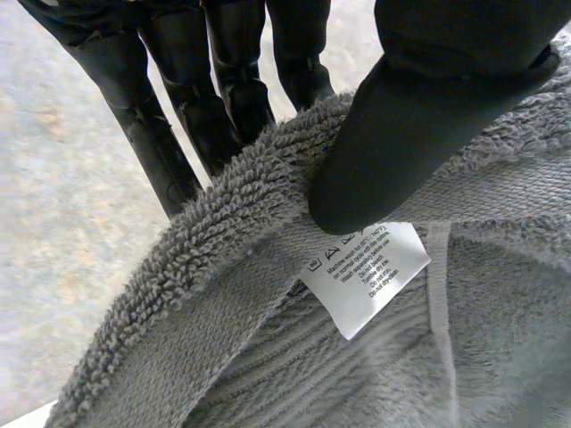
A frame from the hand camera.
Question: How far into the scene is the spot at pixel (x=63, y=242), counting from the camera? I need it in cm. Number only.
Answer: 53.7

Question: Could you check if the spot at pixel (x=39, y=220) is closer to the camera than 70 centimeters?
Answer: yes

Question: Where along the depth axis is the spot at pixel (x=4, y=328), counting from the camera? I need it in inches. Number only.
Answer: 19.9

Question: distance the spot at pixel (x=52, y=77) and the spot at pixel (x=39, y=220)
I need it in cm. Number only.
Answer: 21.9

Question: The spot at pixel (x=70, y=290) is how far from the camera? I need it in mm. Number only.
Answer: 542

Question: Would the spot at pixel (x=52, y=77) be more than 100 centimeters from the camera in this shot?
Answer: no

